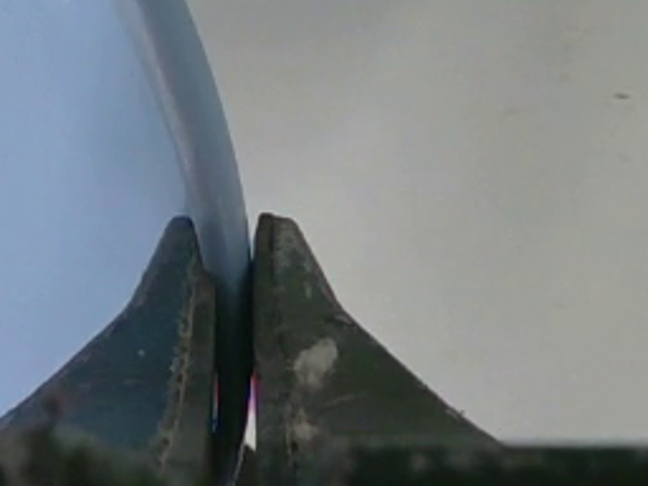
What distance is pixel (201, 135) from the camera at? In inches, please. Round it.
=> Close to 5 in.
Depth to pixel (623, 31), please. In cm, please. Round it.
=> Around 36 cm.
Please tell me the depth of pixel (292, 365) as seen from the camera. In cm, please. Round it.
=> It's about 9 cm away.
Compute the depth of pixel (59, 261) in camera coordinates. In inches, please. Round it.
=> About 7 in.
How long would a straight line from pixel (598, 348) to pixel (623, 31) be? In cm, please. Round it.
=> ~10 cm
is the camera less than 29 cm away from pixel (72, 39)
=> yes
